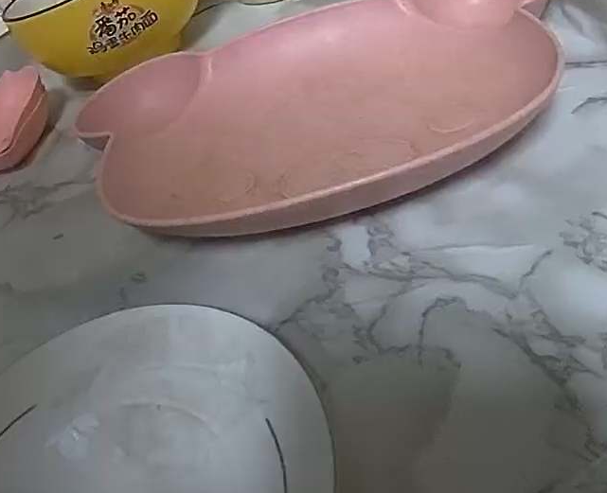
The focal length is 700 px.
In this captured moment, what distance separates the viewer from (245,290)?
25.5 centimetres

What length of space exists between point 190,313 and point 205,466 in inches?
2.01

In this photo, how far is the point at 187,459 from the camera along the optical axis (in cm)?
18.4

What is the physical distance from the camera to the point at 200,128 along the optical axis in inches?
13.12

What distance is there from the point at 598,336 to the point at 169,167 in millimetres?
197

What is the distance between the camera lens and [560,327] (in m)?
0.200

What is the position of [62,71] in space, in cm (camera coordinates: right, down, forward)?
(-14.9, -11.5, 42.0)

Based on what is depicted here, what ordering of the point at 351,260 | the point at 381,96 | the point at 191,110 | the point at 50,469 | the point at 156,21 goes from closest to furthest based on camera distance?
the point at 50,469 < the point at 351,260 < the point at 381,96 < the point at 191,110 < the point at 156,21

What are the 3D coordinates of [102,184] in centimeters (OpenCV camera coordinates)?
(-8.2, -2.7, 28.2)

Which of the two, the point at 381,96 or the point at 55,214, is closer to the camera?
the point at 381,96

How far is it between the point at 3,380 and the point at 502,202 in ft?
0.608

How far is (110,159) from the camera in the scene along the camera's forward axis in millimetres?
300

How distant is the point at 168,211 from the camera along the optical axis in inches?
11.00

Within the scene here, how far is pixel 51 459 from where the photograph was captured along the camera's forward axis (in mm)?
197

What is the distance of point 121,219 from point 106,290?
0.133 feet

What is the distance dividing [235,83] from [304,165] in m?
0.076

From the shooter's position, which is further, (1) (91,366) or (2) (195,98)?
(2) (195,98)

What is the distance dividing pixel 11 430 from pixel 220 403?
0.243ft

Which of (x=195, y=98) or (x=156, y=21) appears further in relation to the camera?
(x=156, y=21)

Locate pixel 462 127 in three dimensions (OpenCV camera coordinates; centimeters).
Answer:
(6.4, -5.0, 28.0)

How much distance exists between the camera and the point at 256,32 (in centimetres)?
34.8

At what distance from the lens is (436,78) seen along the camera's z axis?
0.311m

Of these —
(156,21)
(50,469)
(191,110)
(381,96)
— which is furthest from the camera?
(156,21)
